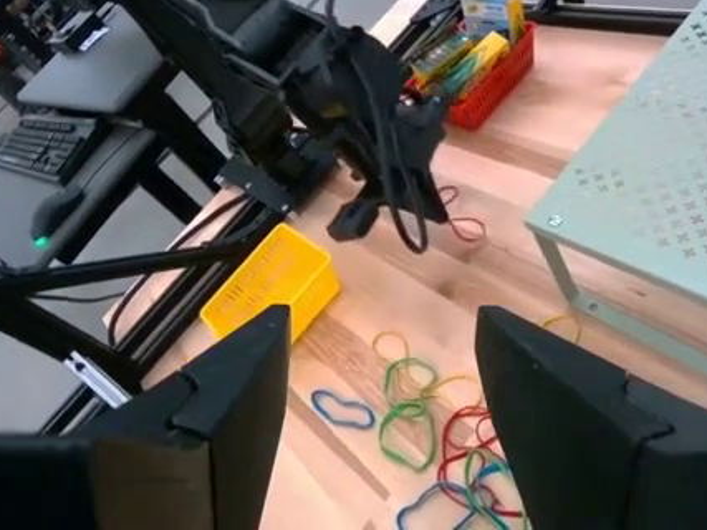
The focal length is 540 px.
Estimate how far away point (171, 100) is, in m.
1.03
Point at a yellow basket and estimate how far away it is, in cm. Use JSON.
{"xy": [287, 275], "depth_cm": 69.1}
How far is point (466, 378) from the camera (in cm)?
50.0
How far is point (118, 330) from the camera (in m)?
0.81
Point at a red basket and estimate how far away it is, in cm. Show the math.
Location: (471, 110)
Edge pixels: (457, 125), (534, 41)
Apparent size = √((534 − 457)² + (125 − 41)²) = 114 px
Physical size ≈ 14.2 cm
Depth = focal length × physical size ÷ apparent size = 540 × 14.2 ÷ 114 = 67.3 cm
